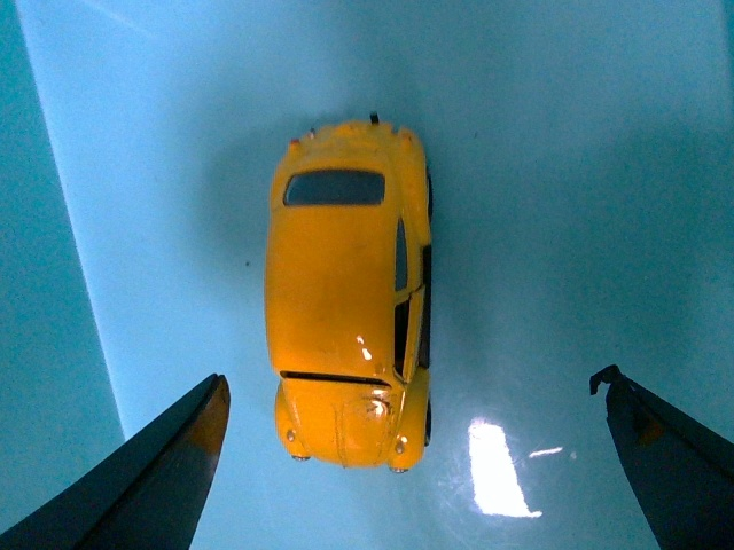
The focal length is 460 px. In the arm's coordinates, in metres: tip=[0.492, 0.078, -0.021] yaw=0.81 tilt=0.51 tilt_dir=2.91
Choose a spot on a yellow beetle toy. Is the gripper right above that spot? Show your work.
Yellow beetle toy: at (346, 292)
Spot straight below the gripper: (418, 358)
Error right in the image ≈ -0.017 m
Error up in the image ≈ 0.017 m
Image right, in the arm's axes = (cos(yaw), sin(yaw)) = (cos(0.81), sin(0.81)) = (0.689, 0.724)
Image up, in the arm's axes = (-sin(yaw), cos(yaw)) = (-0.724, 0.689)
Move = error right * image right + error up * image up = -0.017 * (0.689, 0.724) + 0.017 * (-0.724, 0.689) = (-0.024, -0.001) m
Target = tip + move = (0.492, 0.078) + (-0.024, -0.001) = (0.468, 0.077) m
Distance to move = sqrt((-0.024)^2 + (-0.001)^2) = 0.024 m
Lined up (within 0.02 m)? 0.024 >= 0.02, so no
